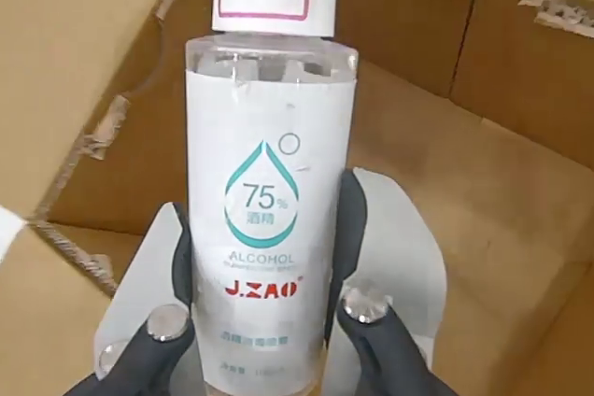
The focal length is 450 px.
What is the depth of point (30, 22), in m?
0.265
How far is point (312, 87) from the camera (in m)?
0.086
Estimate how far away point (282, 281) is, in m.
0.096
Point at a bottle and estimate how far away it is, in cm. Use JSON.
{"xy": [270, 89], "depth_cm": 8.4}
